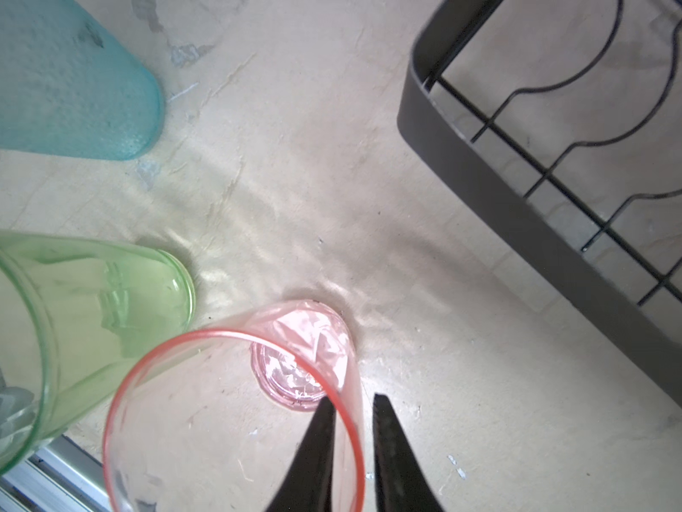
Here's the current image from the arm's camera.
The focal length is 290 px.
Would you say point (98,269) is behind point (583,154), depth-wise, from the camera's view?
no

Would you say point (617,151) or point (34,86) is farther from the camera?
point (617,151)

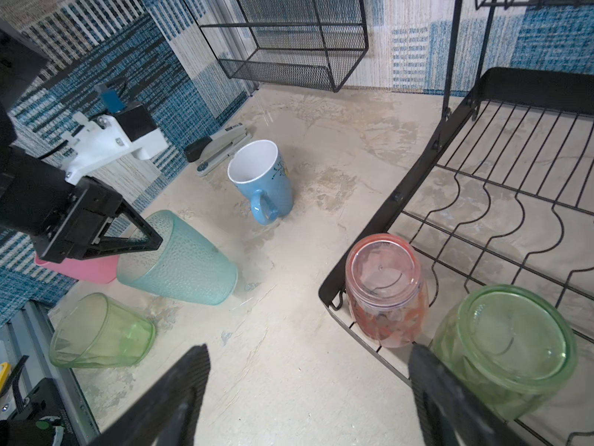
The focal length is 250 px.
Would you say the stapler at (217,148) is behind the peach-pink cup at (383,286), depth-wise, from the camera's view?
yes

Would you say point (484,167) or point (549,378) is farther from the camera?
point (484,167)

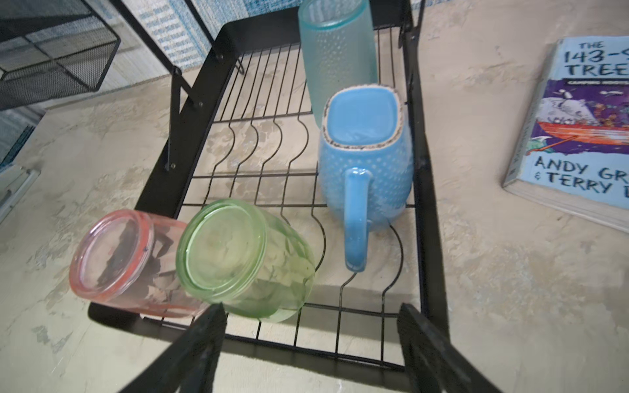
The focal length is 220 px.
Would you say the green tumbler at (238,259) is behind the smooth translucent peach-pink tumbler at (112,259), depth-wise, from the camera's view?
no

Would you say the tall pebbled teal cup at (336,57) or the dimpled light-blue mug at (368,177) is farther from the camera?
the tall pebbled teal cup

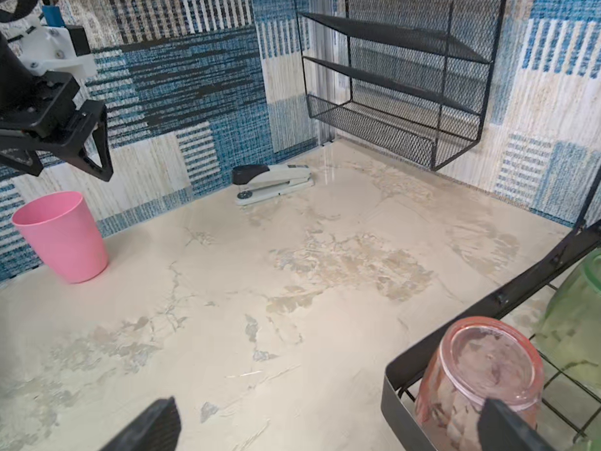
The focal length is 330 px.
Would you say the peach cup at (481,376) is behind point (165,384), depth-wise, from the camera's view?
no

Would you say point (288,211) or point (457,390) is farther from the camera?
point (288,211)

